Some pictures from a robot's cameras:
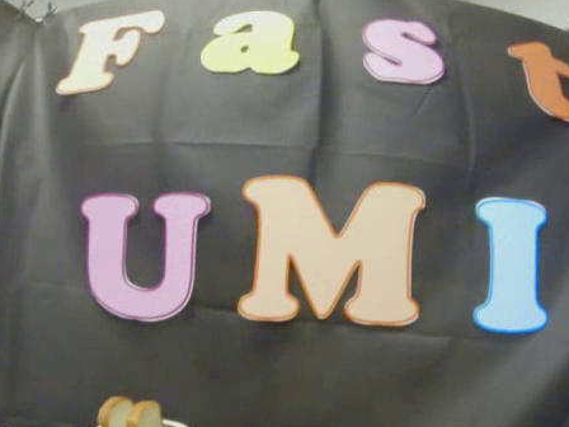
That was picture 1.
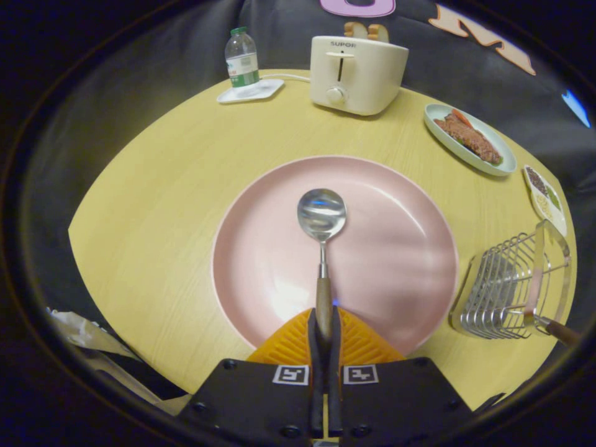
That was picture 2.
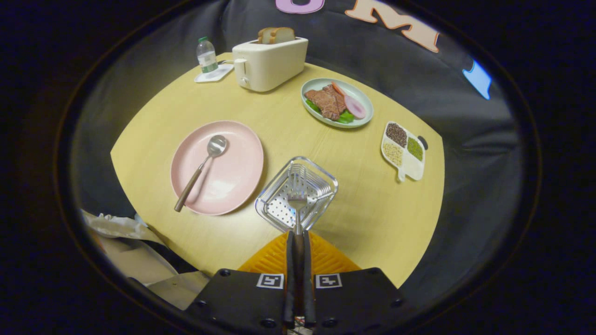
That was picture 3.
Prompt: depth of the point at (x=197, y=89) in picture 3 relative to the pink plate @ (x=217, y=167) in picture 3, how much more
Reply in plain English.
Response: Close to 0.08 m.

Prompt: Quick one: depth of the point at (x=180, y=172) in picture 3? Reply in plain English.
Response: I'd estimate 0.25 m.

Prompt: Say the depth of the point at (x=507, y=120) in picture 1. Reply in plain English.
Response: It's roughly 0.79 m from the lens.

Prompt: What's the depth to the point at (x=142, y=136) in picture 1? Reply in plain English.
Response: It's roughly 0.86 m from the lens.

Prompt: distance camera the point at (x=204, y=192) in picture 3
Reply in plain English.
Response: The depth is 0.25 m.

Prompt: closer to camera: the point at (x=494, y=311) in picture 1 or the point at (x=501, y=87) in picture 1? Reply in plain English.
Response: The point at (x=494, y=311) in picture 1 is the nearer one.

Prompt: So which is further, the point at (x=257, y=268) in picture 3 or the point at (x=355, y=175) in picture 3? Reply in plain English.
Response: Looks like the point at (x=355, y=175) in picture 3.

